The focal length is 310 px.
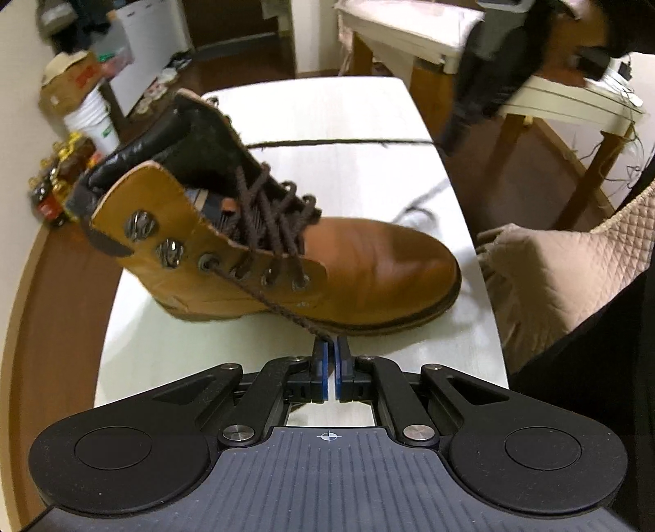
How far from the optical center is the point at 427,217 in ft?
1.10

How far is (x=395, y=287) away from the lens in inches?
9.03

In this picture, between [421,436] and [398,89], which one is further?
[398,89]

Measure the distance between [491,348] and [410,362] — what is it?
0.08 meters

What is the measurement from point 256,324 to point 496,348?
224mm

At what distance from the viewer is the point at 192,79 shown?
2045 mm

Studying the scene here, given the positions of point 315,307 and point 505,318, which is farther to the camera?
point 505,318

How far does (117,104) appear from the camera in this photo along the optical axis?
1.50 meters

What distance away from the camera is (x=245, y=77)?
1930 mm

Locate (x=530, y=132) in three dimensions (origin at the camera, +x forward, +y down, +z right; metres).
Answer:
(1.611, -0.937, 1.393)

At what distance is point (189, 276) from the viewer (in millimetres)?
158

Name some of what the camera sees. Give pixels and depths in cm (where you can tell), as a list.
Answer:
- white bench (360, 172): 37.7 cm
- dark lace (270, 303)
- quilted cushion (565, 278): 52.8 cm
- brown boot (287, 250): 18.4 cm

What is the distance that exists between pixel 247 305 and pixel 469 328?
19.7 cm

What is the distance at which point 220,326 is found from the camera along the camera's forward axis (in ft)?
0.91

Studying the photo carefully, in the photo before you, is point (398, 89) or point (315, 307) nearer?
point (315, 307)

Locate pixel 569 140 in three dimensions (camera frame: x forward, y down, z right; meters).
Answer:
(1.358, -0.813, 1.531)

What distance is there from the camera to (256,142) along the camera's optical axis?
0.42 metres

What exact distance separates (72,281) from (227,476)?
155.5 cm
